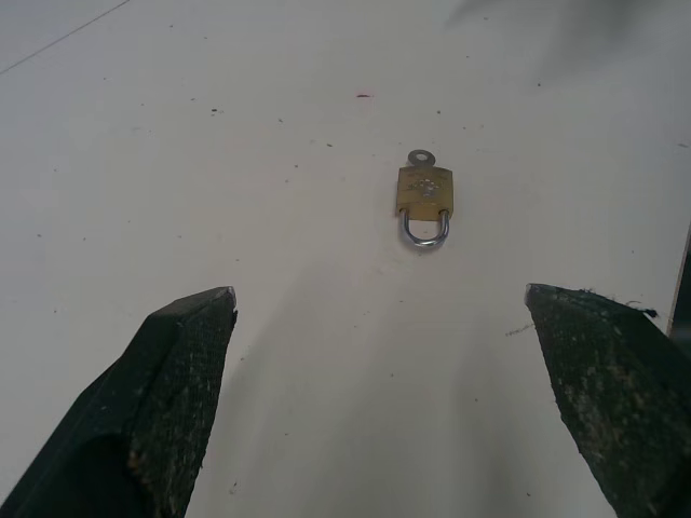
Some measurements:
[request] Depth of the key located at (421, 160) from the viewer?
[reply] 198 millimeters
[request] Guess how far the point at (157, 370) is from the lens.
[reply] 65 millimeters
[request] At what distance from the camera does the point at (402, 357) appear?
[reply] 148 millimeters
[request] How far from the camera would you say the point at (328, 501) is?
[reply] 121 millimeters
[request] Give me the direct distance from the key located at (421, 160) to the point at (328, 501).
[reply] 145 millimeters
